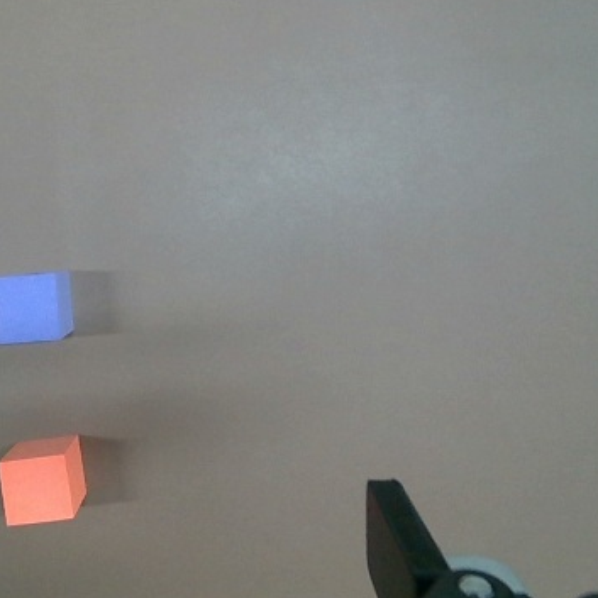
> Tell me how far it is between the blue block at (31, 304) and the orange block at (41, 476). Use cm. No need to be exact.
16 cm.
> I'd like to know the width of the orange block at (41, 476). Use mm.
73 mm.
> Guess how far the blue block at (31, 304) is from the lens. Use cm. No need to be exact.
58 cm.
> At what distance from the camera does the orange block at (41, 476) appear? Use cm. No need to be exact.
59 cm.
